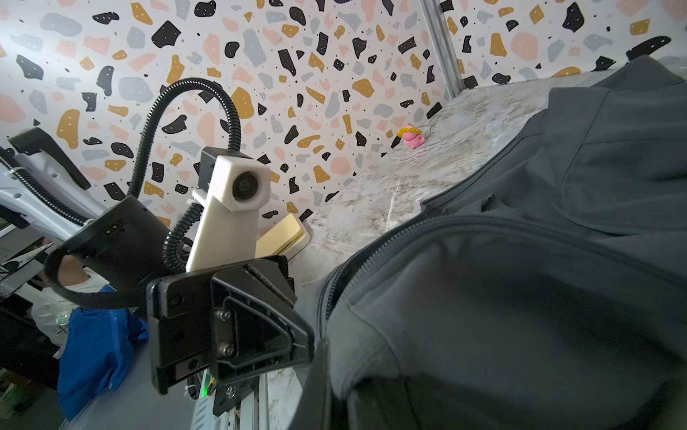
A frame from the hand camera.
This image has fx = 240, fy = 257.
Comparing how far point (150, 49) and point (212, 252) are from the camera, the farther is point (150, 49).
As the crow flies, point (117, 28) to point (326, 247) is 596mm.
In camera coordinates, point (86, 301) has a depth of 163mm.
